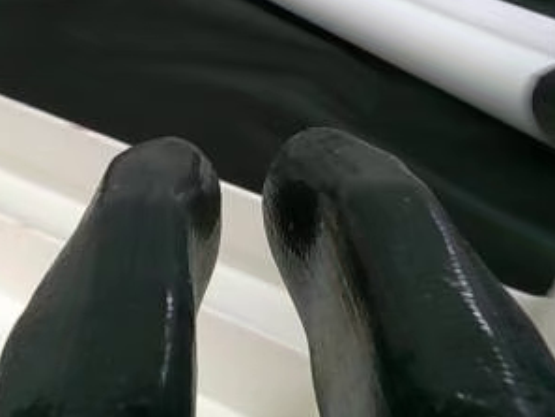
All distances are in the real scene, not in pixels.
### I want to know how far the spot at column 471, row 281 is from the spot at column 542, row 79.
I'd say 11.4 cm.

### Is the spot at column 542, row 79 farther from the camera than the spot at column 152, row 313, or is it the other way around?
That would be the spot at column 542, row 79.

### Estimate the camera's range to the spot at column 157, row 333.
The camera is 6.2 cm from the spot at column 157, row 333.

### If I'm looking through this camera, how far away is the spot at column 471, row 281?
It's 6.9 cm away.

